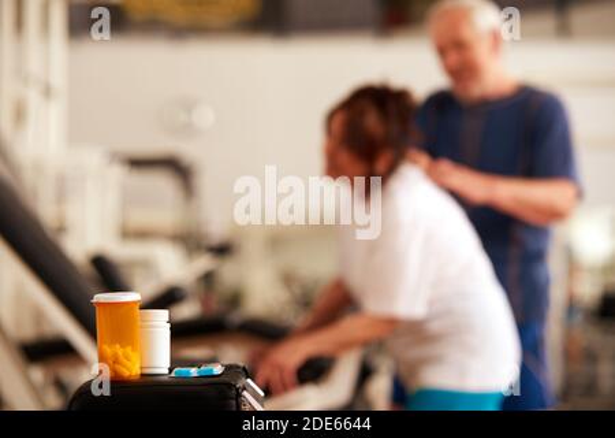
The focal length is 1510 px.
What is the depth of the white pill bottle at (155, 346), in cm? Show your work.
Opposite edges: (155, 309), (156, 374)
Actual size ≈ 6.4 cm
Apparent size = √((156 - 155)² + (374 - 309)²) = 65 px
Depth = focal length · actual size / apparent size = 1510 · 6.4 / 65 = 148.7 cm
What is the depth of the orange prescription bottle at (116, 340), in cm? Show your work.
Opposite edges: (116, 291), (117, 379)
Actual size ≈ 8.4 cm
Apparent size = √((117 - 116)² + (379 - 291)²) = 88 px
Depth = focal length · actual size / apparent size = 1510 · 8.4 / 88 = 144.1 cm
